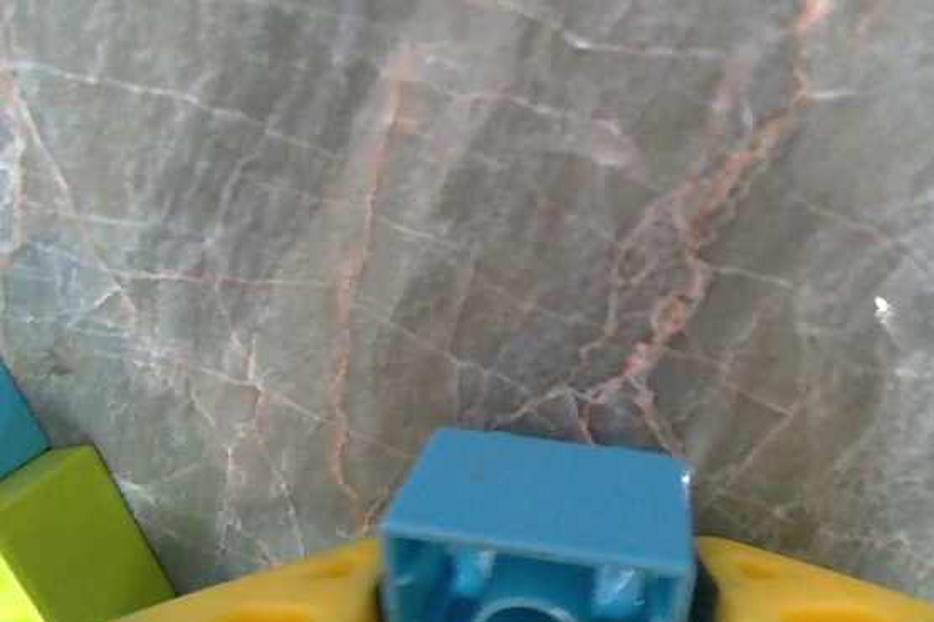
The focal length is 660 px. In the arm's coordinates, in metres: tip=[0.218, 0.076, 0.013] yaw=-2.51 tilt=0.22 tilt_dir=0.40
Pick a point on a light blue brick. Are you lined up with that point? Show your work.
Light blue brick: at (538, 533)
Where the gripper would land: (547, 564)
Error right in the picture ≈ 0.003 m
Error up in the picture ≈ 0.023 m
Picture right, in the arm's axes = (cos(yaw), sin(yaw)) = (cos(-2.51), sin(-2.51)) = (-0.807, -0.590)
Picture up, in the arm's axes = (-sin(yaw), cos(yaw)) = (0.590, -0.807)
Move = error right * picture right + error up * picture up = 0.003 * (-0.807, -0.590) + 0.023 * (0.590, -0.807) = (0.011, -0.020) m
Goal = tip + move = (0.218, 0.076) + (0.011, -0.020) = (0.229, 0.056) m
Length of the move = sqrt(0.011^2 + (-0.020)^2) = 0.023 m
Lined up (within 0.02 m)? 0.023 >= 0.02, so no
